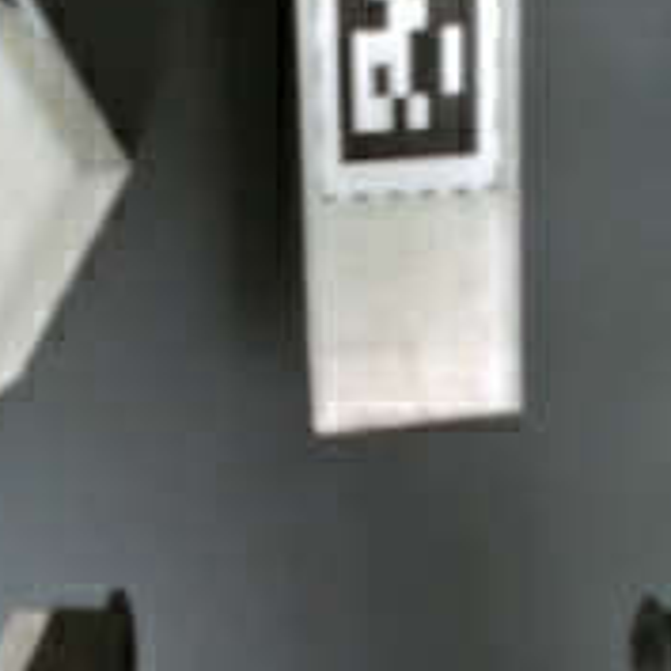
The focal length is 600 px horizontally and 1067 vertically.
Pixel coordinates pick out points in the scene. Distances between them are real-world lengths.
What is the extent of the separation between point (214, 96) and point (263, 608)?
56mm

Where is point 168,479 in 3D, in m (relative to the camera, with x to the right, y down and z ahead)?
(-0.032, 0.015, 0.115)

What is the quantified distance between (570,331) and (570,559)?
0.088 ft

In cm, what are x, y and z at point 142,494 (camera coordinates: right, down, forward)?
(-3.7, 1.7, 11.5)

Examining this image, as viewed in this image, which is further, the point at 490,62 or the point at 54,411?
the point at 54,411

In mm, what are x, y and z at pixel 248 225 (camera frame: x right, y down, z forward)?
(-16, -11, 111)

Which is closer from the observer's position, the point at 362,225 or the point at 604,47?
the point at 362,225

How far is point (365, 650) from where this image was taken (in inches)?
4.76

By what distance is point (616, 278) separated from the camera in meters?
0.117

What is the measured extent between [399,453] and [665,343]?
0.055m

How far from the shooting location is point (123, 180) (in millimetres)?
107

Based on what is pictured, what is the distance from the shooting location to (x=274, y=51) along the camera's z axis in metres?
0.108

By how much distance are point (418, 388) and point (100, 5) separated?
0.067m

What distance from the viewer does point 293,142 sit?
110 mm

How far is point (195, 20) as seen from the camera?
10.6 centimetres

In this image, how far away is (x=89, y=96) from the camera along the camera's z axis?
10.6 centimetres

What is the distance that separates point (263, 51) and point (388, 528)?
57 mm

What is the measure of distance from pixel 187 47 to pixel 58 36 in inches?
0.87

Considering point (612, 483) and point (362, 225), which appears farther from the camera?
point (612, 483)

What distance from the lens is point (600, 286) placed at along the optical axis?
4.61 inches

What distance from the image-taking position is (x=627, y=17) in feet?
0.366
